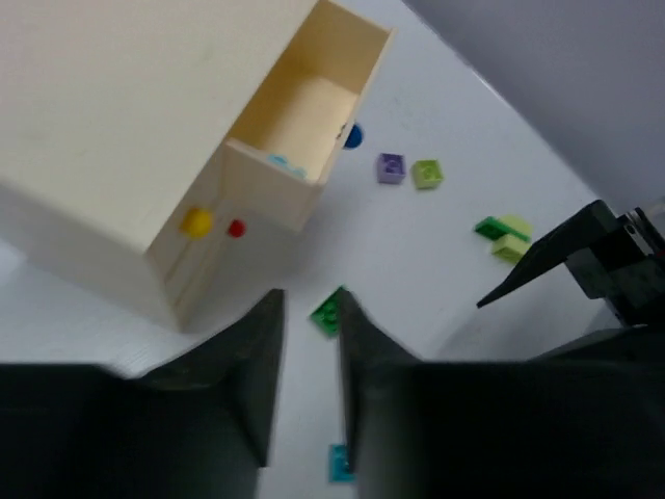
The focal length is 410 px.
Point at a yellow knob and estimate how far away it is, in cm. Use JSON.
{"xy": [200, 220], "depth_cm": 24.4}
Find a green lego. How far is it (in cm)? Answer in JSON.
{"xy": [426, 171], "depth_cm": 54.2}
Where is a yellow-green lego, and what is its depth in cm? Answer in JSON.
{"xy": [509, 246], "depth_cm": 51.2}
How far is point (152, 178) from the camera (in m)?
0.21
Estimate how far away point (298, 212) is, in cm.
27.7
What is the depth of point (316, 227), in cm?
49.0
